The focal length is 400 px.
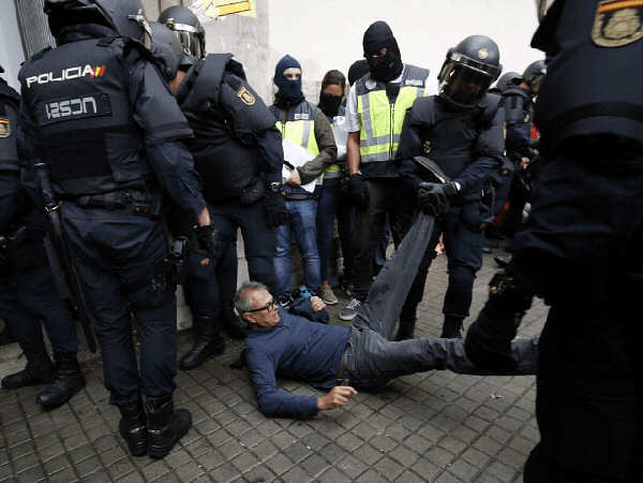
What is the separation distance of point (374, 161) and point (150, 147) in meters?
1.97

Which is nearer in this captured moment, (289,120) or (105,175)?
(105,175)

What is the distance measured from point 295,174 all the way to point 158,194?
1.70 m

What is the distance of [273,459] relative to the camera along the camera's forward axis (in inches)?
81.4

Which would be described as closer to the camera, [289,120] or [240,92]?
[240,92]

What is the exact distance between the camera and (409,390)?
8.56 ft

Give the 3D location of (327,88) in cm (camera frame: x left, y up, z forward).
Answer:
(-6, 153, 400)

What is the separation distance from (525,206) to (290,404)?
16.4ft

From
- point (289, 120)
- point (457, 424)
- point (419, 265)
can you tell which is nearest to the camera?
point (457, 424)

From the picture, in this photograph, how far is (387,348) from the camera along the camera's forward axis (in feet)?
7.87

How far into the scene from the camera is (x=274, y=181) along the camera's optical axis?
2.97 metres

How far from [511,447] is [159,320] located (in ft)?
6.48

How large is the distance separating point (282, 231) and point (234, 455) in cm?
198

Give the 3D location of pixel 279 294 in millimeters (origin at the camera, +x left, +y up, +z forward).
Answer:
(370, -463, 3477)

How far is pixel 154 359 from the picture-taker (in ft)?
6.73

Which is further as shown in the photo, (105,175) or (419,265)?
(419,265)

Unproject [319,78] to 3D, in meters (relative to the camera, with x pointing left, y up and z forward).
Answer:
(0.02, 2.06, 5.06)

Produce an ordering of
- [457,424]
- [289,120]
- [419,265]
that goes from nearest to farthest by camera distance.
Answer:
[457,424], [419,265], [289,120]

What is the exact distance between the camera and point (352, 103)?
135 inches

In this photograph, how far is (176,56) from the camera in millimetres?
2518

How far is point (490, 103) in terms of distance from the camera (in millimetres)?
2709

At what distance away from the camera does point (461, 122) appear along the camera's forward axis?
2.77 m

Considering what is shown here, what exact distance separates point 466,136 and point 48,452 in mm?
3187
